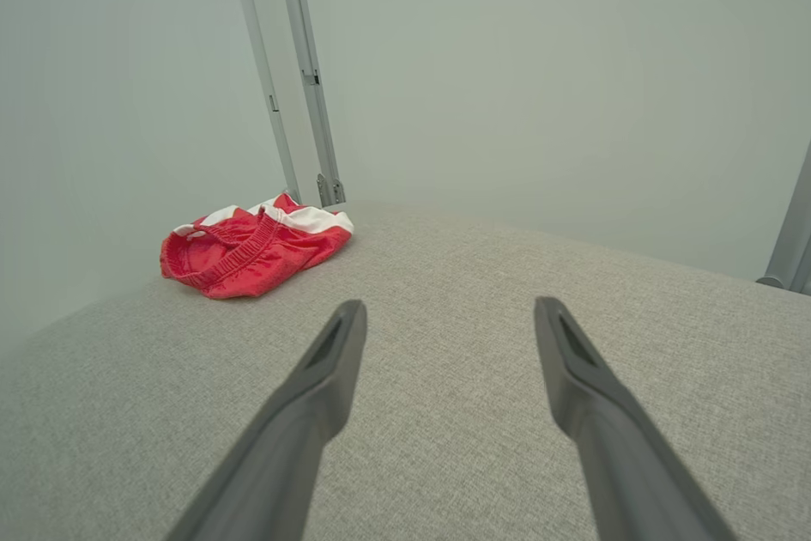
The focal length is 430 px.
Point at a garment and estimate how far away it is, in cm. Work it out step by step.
Location: (231, 254)
Edge pixels: (176, 279), (334, 213)
Apparent span = √((334 - 176)² + (279 - 213)²) = 171 px
Real span ≈ 16.5 cm
Depth = focal length × real span / apparent span = 430 × 16.5 / 171 = 41.5 cm
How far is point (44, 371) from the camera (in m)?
0.34
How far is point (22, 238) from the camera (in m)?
0.71
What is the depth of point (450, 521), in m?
0.20
